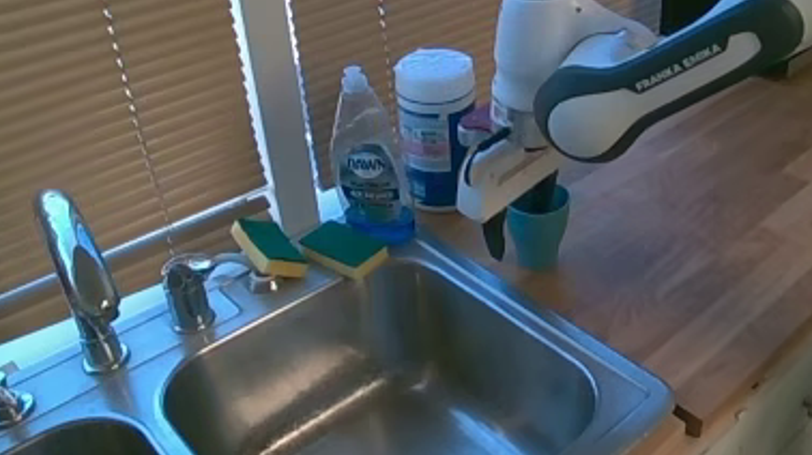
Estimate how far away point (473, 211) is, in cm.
94.7
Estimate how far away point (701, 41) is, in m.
0.736
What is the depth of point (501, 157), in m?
0.932
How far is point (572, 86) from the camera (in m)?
0.792
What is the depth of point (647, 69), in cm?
76.0
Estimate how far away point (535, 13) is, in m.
0.855
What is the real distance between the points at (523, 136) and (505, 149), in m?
0.024
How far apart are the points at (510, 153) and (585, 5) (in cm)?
18.3
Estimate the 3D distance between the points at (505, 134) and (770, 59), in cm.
31.2
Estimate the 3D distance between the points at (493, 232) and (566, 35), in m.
0.269
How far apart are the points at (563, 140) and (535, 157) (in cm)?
18.5
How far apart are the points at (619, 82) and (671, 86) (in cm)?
4.6
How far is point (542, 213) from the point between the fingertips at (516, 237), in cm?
4.4
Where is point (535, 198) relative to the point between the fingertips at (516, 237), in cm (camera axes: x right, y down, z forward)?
2.4, -4.8, 0.4
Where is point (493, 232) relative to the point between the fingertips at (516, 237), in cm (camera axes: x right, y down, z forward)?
-2.9, -1.1, -6.4
